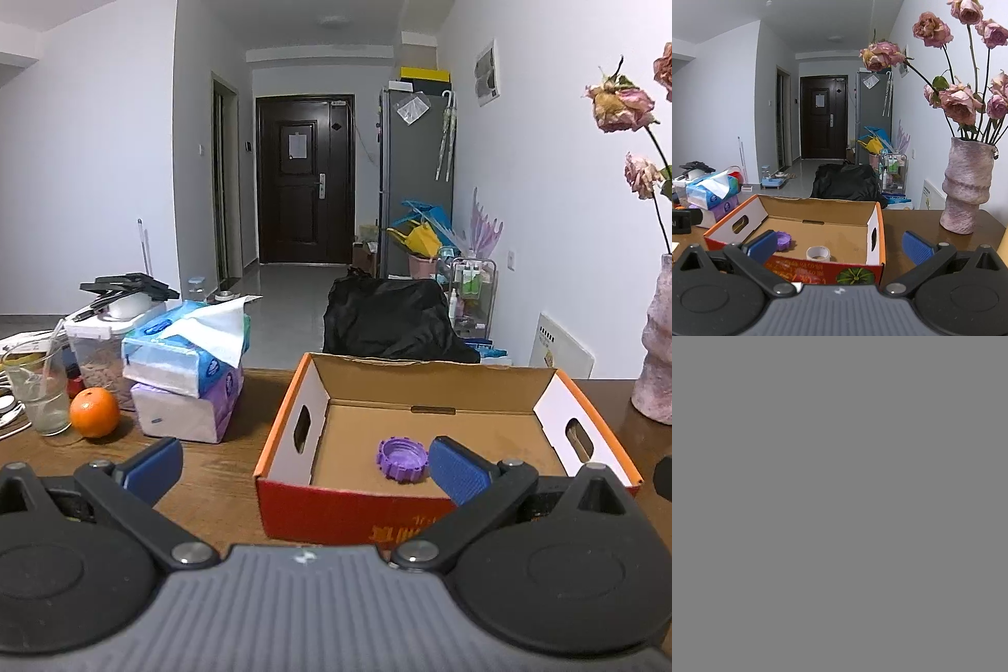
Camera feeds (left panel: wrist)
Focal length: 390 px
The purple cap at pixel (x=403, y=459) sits 0.4 m from the camera.
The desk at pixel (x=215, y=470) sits 0.4 m from the camera.
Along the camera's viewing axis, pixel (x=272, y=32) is 3.1 m out.
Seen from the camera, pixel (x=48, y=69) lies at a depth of 1.9 m.
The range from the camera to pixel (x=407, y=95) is 2.5 m.
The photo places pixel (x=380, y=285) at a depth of 1.6 m.
